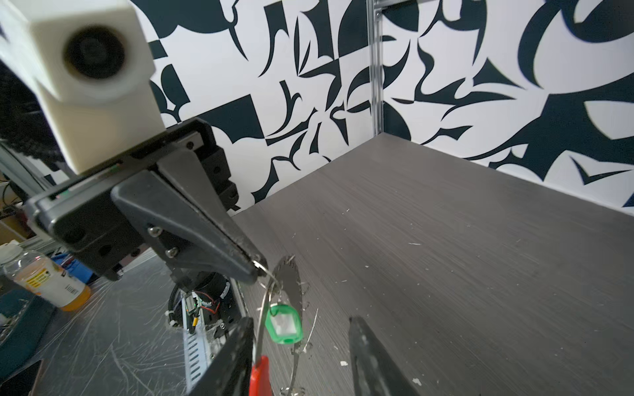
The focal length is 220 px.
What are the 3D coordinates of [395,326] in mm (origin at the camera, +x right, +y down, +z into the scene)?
(159, 201, 376)

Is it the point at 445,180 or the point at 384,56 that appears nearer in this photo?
the point at 445,180

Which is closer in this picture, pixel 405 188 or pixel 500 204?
pixel 500 204

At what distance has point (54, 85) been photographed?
0.246 ft

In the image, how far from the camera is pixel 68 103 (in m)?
0.082

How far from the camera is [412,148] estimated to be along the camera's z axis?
2.548 ft

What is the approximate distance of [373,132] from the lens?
956 millimetres

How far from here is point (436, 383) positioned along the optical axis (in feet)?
1.022

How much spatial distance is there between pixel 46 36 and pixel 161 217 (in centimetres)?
7.0

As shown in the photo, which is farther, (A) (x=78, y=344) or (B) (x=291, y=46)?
(B) (x=291, y=46)

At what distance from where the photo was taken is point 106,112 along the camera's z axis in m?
0.111

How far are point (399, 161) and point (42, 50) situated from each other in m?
0.778

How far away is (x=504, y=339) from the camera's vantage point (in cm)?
33.0

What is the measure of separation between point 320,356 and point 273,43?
28.75 inches

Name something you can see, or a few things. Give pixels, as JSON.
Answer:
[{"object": "keyring", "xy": [263, 310]}, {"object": "green tag", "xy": [284, 324]}]

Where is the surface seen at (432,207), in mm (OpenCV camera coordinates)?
(325, 16, 552)

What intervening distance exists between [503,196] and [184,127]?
674mm

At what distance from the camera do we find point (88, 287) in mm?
611
